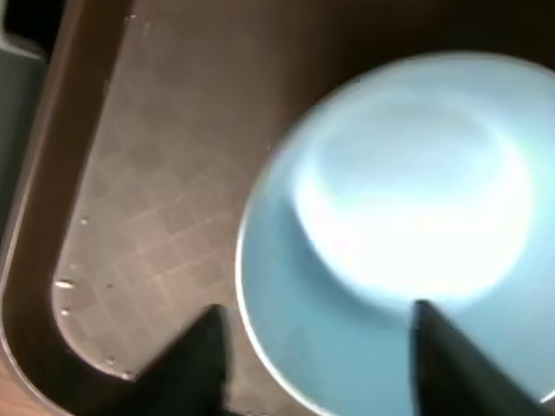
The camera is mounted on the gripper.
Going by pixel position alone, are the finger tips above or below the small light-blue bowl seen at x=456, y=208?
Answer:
Below.
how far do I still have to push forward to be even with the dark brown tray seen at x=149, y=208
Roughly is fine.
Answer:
~8 centimeters.
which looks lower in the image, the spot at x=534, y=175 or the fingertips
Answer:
The fingertips.
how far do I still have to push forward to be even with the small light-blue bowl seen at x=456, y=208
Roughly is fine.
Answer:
~8 centimeters.
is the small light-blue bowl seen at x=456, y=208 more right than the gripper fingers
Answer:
Yep.
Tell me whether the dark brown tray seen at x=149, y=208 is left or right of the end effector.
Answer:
Left.
